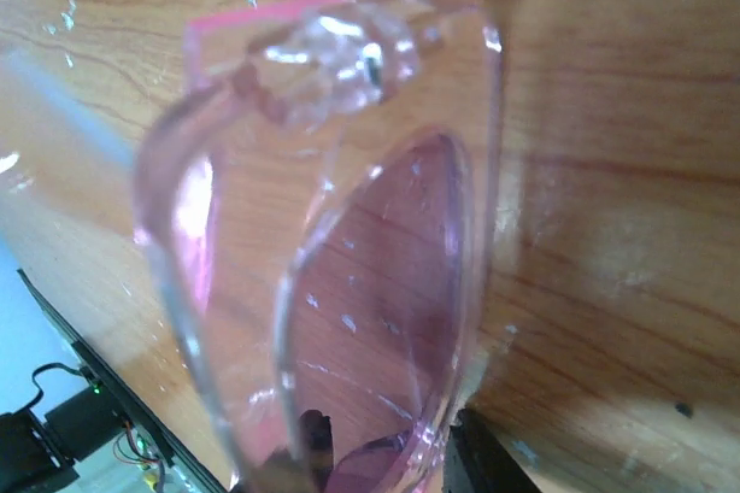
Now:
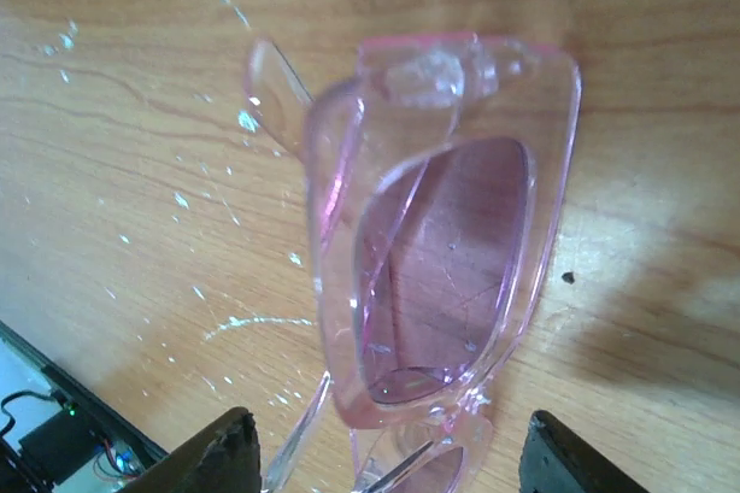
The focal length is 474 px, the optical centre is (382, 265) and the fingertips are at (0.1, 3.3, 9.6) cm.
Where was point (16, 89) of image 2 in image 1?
[26, 70]
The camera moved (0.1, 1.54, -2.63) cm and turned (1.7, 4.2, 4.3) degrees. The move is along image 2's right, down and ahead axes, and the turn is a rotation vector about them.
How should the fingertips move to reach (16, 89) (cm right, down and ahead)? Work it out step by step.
Same point in image 1: (26, 70)
Lens distortion: small
With the camera's turn undone = (26, 70) rotated by (-1.7, -4.2, -4.3) degrees = (-41, 105)
Parallax in x = -41 - 16 = -57 px
Pixels from centre = -41 - 382 = -423 px
Depth = (focal length × move right - pixels from centre × move ahead) / parallax = (474 × 0.1 - (-423) × (-2.63)) / (-57) = (47.4 - 1112.49) / (-57) = -1065.09 / (-57) = 18.7 cm
Right of the camera ≈ -14.7 cm
Down from the camera ≈ -7.0 cm
From the fingertips = (right, down, depth) - fingertips = (-14.7, -7.0, 18.7) - (0.1, 3.3, 9.6) = (-14.8, -10.3, 9.1) cm
Is that point where the fingertips would close? no
